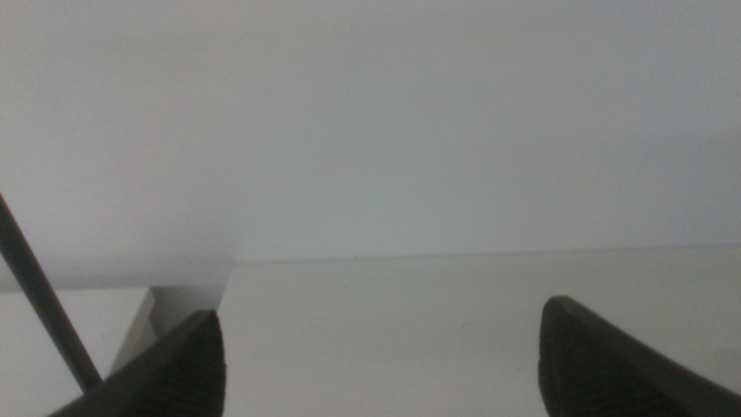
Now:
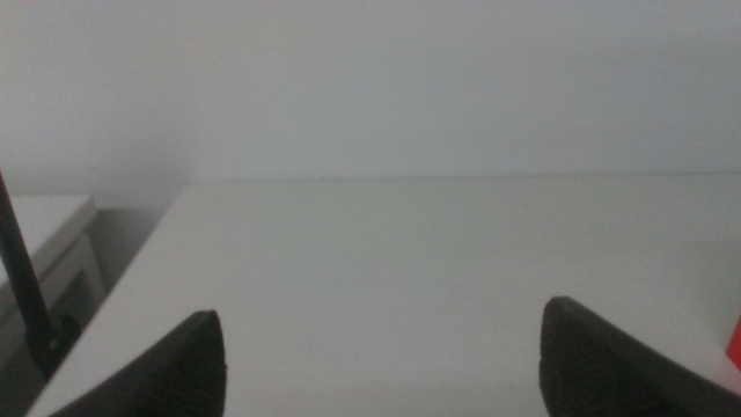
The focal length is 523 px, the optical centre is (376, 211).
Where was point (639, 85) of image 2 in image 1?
[672, 175]
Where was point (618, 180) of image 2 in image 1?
[650, 258]
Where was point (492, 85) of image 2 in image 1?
[525, 181]
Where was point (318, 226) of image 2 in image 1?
[365, 330]
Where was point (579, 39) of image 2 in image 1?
[611, 140]
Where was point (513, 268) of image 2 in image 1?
hidden
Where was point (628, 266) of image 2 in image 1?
hidden
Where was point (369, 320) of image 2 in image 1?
out of view
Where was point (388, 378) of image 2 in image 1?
out of view
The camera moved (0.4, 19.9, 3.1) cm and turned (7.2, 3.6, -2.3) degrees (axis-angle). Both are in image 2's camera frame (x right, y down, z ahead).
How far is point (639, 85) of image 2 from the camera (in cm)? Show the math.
In image 1: (672, 175)
Lens distortion: small
Corrected for the turn = (672, 175) rotated by (-7.2, -3.6, 2.3) degrees = (630, 252)
Shift in y = 252 - 85 = 167 px
Pixels from centre = 252 - 211 = 41 px
Depth = (focal length * move down - pixels from centre * move ahead) / shift = (523 * 19.9 - 41 * 3.1) / 167 = (10407.7 - 127.1) / 167 = 10280.6 / 167 = 61.6 cm
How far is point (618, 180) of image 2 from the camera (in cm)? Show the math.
In image 1: (650, 258)
Lens distortion: small
Corrected for the turn = (650, 258) rotated by (-7.2, -3.6, 2.3) degrees = (611, 333)
Shift in y = 333 - 180 = 153 px
Pixels from centre = 333 - 211 = 122 px
Depth = (focal length * move down - pixels from centre * move ahead) / shift = (523 * 19.9 - 122 * 3.1) / 153 = (10407.7 - 378.2) / 153 = 10029.5 / 153 = 65.6 cm
